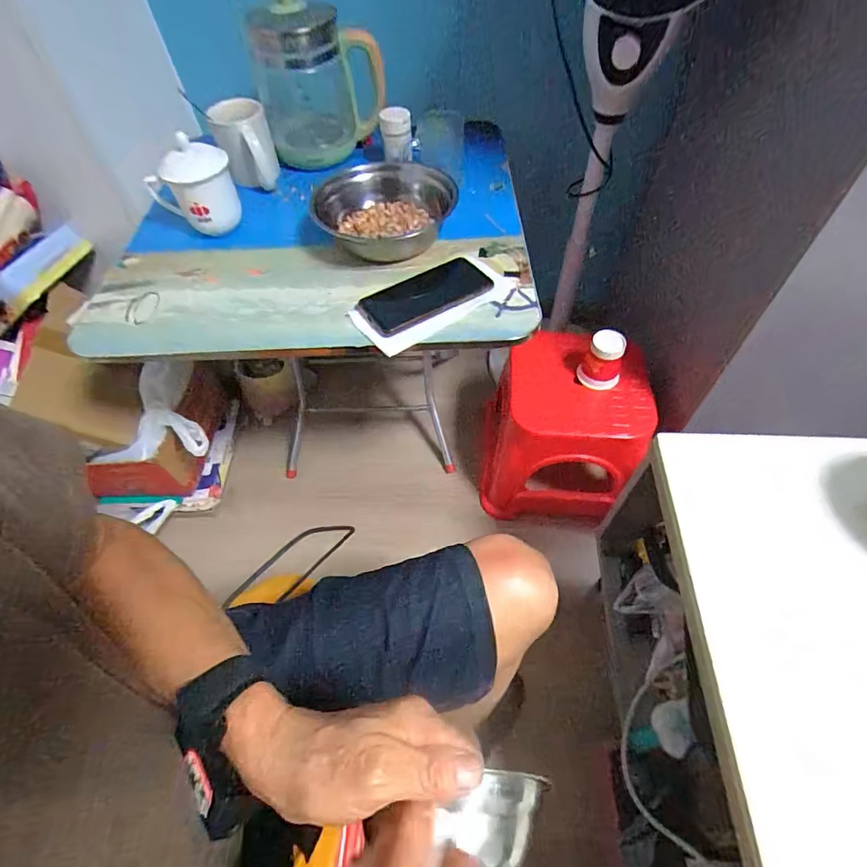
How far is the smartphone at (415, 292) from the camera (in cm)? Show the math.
Edge pixels: (367, 321), (484, 271)
Real size across the line of sight ≈ 16.3 cm
Apparent size = √((484 − 367)² + (321 − 271)²) = 127 px
Focal length ≈ 460 px
Distance = focal length × real size / apparent size = 460 × 16.3 / 127 = 59.0 cm
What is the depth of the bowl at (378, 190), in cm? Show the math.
Edge pixels: (309, 204), (456, 204)
Real size across the line of sight ≈ 20.9 cm
Apparent size = 456 − 309 = 147 px
Distance = focal length × real size / apparent size = 460 × 20.9 / 147 = 65.4 cm
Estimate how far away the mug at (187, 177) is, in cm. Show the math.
Edge pixels: (161, 159), (242, 216)
Real size across the line of sight ≈ 13.3 cm
Apparent size = √((242 − 161)² + (216 − 159)²) = 99 px
Distance = focal length × real size / apparent size = 460 × 13.3 / 99 = 61.8 cm
